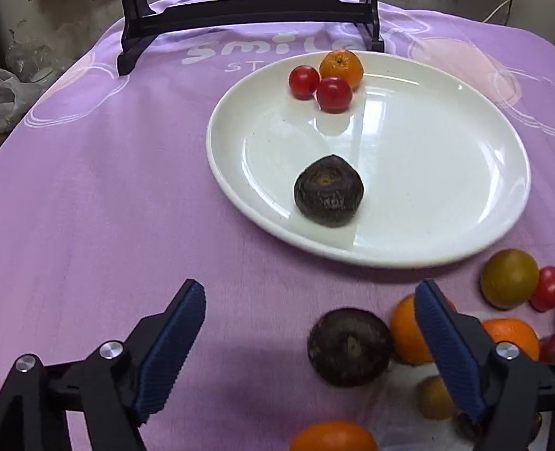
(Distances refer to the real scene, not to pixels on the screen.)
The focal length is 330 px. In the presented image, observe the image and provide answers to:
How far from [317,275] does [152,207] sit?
0.423 ft

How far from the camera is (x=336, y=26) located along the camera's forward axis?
407 mm

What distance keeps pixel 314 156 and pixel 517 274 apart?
0.169 metres

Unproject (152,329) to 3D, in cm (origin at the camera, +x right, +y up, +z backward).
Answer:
(-3.6, -3.0, -8.7)

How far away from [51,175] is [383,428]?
1.072 ft

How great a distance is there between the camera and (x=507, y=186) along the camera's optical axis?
199mm

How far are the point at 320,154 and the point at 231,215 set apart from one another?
85mm

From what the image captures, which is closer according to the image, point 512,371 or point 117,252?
point 512,371

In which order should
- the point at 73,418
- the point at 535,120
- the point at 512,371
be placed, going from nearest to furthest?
the point at 512,371
the point at 73,418
the point at 535,120

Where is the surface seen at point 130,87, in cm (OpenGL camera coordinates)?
(-17.9, 15.9, -33.7)

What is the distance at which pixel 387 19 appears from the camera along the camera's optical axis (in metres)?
0.430

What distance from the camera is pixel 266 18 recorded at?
385 mm

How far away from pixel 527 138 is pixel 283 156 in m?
0.258

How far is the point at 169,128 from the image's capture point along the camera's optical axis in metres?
0.282

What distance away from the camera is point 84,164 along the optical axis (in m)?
0.260

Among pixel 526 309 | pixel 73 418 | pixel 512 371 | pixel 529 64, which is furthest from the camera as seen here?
pixel 529 64

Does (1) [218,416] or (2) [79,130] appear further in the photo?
(2) [79,130]

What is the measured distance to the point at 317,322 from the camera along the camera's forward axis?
0.536 feet

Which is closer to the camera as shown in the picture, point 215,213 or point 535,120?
point 215,213

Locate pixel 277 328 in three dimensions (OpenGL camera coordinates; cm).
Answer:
(-0.1, -5.7, -17.7)

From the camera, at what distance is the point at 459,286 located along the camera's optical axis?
0.593ft

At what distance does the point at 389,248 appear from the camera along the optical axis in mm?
193

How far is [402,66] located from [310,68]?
10.1cm
